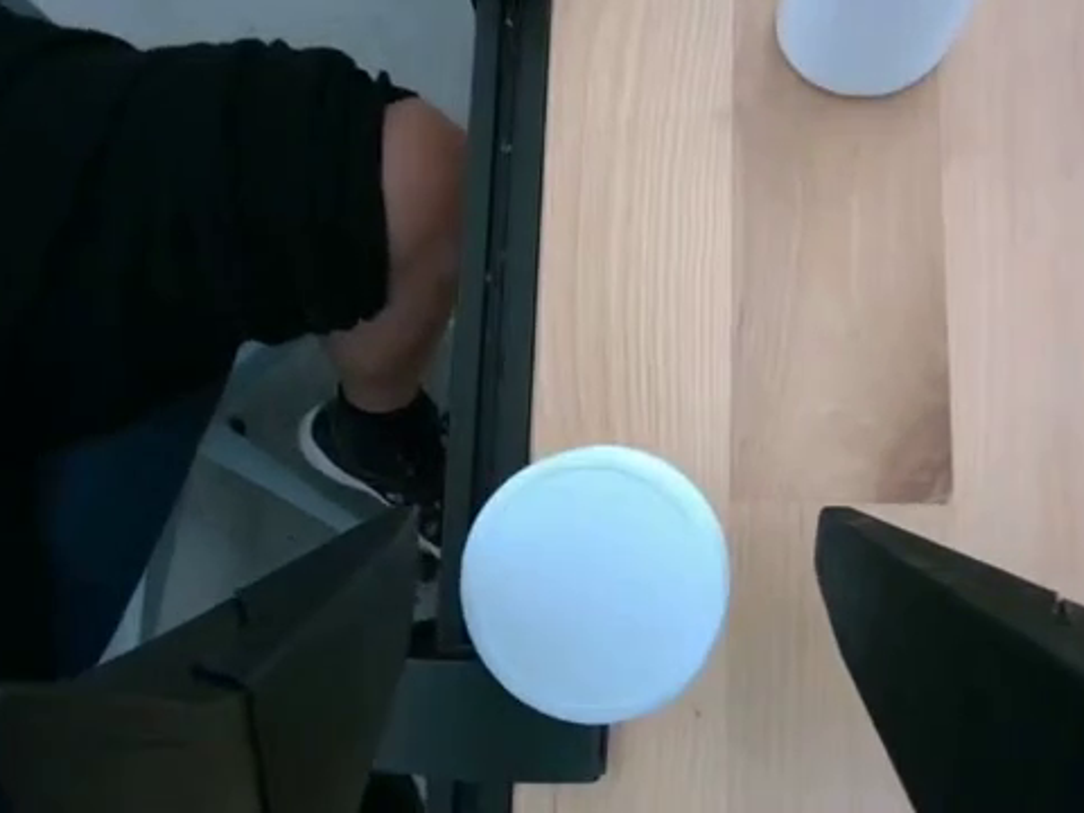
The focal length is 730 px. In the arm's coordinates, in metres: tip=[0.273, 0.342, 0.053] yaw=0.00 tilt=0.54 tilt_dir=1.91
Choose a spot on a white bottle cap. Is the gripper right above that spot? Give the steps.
White bottle cap: at (592, 567)
Spot straight below the gripper: (611, 533)
Error right in the image ~ -0.001 m
Error up in the image ~ -0.004 m
Image right, in the arm's axes = (cos(yaw), sin(yaw)) = (cos(0.00), sin(0.00)) = (1.000, 0.000)
Image up, in the arm's axes = (-sin(yaw), cos(yaw)) = (0.000, 1.000)
Move = error right * image right + error up * image up = -0.001 * (1.000, 0.000) + (-0.004) * (0.000, 1.000) = (-0.001, -0.004) m
Goal = tip + move = (0.273, 0.342) + (-0.001, -0.004) = (0.272, 0.338) m
Length of the move = sqrt((-0.001)**2 + (-0.004)**2) = 0.004 m
Lined up (within 0.02 m)? 0.004 < 0.02, so yes
